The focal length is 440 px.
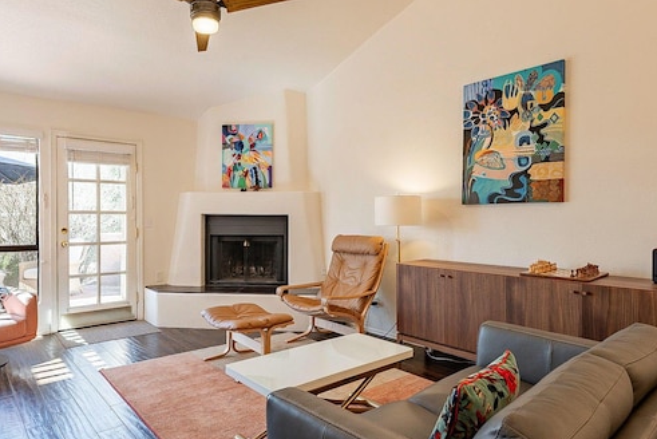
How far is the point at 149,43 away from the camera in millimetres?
3616

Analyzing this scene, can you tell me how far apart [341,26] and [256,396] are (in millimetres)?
3195

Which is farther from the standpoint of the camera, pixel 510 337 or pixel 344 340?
pixel 344 340

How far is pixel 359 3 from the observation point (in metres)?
3.75

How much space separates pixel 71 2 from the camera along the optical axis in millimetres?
2926

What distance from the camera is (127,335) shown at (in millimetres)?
4194

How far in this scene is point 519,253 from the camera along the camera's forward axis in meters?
3.37

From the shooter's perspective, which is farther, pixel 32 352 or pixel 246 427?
pixel 32 352

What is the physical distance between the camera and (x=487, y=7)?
3.49 metres

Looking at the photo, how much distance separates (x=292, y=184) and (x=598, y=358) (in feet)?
12.6

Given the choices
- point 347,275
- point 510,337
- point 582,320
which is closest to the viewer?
point 510,337

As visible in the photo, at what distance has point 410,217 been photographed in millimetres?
3720

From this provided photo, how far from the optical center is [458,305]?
326 cm

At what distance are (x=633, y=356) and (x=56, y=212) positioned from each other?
4707 millimetres

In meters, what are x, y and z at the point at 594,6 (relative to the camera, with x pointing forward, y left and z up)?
(2.95, -1.71, 1.38)

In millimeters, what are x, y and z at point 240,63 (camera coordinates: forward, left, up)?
(4196, 867, 1517)

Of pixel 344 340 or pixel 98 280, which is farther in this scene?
pixel 98 280

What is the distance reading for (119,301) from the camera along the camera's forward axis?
15.7 ft

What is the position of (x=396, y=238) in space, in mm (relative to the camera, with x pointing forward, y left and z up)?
(4163, -632, -184)

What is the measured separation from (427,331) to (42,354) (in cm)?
326

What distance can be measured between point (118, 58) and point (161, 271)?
2430 mm

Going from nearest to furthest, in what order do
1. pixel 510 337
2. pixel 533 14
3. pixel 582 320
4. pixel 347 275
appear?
pixel 510 337 < pixel 582 320 < pixel 533 14 < pixel 347 275

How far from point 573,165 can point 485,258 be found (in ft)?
3.07
